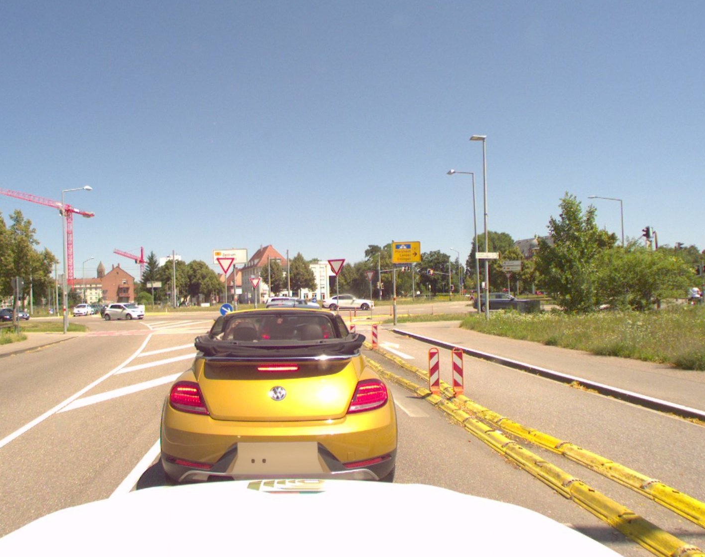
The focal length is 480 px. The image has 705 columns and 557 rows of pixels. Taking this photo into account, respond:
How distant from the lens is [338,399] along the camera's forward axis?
3333mm

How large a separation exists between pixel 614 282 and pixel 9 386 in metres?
25.2

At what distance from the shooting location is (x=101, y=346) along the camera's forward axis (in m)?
17.2

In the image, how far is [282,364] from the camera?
3494 mm

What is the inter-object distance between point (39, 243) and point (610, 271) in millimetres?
37214

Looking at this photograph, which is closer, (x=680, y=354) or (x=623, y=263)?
(x=680, y=354)

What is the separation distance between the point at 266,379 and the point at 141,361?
398 inches

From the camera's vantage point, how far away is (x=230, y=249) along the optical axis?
2498 cm

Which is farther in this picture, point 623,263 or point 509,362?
point 623,263

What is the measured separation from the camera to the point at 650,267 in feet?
84.0

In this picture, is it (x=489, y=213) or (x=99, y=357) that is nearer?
(x=99, y=357)

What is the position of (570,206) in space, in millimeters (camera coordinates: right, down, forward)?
(10166, -3368, 25328)

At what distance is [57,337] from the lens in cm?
2300

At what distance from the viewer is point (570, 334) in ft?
44.6

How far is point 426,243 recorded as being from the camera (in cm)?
2612

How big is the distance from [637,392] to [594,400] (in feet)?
2.24

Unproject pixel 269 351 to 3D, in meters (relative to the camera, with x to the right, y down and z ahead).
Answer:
(-0.67, 0.57, 3.72)

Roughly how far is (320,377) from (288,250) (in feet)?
241

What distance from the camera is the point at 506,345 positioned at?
45.9ft

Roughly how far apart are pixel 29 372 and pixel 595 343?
13.4m

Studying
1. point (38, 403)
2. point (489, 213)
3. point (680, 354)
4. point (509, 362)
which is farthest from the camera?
point (489, 213)

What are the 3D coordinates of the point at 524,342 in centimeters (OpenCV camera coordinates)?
(469, 182, 1457)

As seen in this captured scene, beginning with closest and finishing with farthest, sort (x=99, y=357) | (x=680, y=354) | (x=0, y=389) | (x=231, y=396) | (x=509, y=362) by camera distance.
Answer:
(x=231, y=396), (x=0, y=389), (x=680, y=354), (x=509, y=362), (x=99, y=357)
